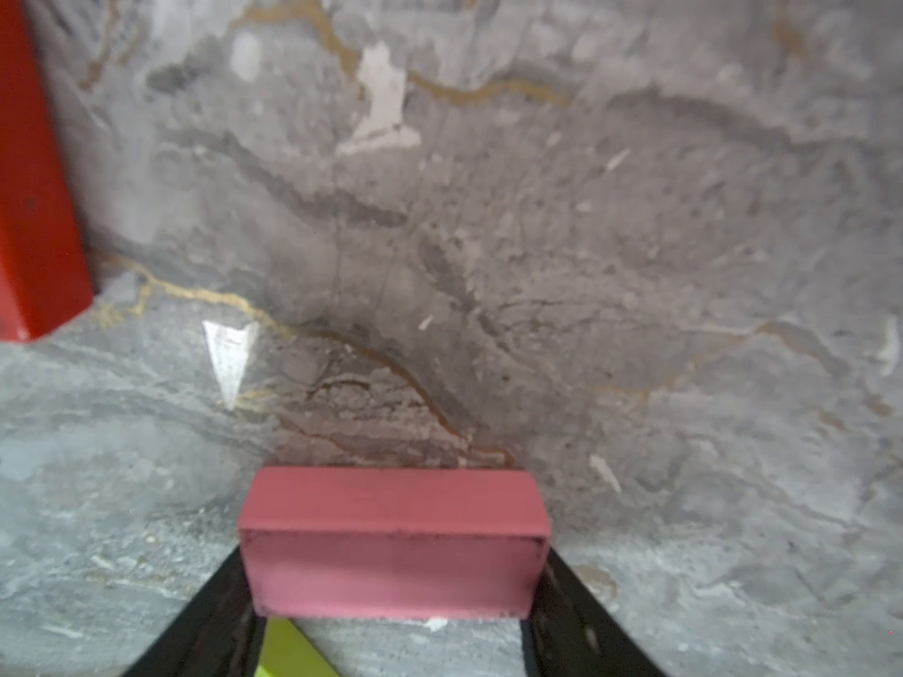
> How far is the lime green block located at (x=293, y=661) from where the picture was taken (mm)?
Approx. 106 mm.
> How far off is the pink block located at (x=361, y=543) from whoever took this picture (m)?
Approx. 0.072 m.
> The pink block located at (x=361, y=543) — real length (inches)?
Approx. 2.3 in.
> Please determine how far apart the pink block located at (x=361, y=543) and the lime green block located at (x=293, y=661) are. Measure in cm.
Approx. 6.2 cm.
